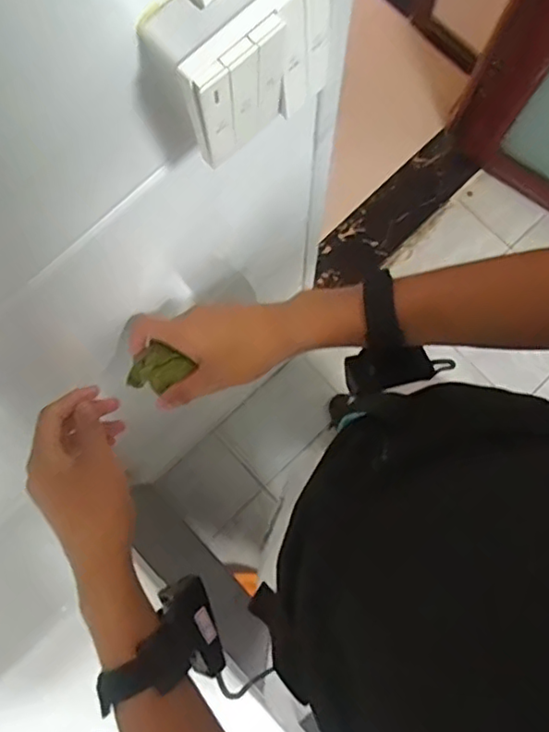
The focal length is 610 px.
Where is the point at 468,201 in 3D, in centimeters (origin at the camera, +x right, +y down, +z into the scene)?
(55.0, -46.9, 171.9)

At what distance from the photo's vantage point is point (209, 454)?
1577 mm

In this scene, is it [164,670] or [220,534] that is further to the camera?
[220,534]

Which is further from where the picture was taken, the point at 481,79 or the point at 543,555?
the point at 481,79

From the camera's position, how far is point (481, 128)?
1632mm

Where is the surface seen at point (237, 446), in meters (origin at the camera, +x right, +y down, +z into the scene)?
(-0.096, 0.210, 1.583)

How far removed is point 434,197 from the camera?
67.19 inches

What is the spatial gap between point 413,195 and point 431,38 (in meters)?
0.493

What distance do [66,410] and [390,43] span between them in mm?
1635

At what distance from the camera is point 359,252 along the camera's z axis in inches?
65.72

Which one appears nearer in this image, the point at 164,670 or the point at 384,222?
the point at 164,670

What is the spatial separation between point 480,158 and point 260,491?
111.2cm

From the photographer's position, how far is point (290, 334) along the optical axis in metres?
0.460

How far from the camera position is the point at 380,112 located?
5.555 ft

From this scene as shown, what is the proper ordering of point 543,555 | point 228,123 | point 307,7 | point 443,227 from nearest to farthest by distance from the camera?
1. point 307,7
2. point 228,123
3. point 543,555
4. point 443,227

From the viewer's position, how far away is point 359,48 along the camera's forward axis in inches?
65.69

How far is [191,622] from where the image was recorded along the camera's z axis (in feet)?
1.504

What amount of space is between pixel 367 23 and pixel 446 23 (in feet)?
0.715

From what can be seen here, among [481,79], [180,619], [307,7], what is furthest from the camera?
[481,79]

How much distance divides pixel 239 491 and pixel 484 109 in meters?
1.190

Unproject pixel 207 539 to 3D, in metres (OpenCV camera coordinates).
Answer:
(-0.173, 0.446, 1.578)

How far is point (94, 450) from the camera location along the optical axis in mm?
467

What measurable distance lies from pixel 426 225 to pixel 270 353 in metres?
1.355
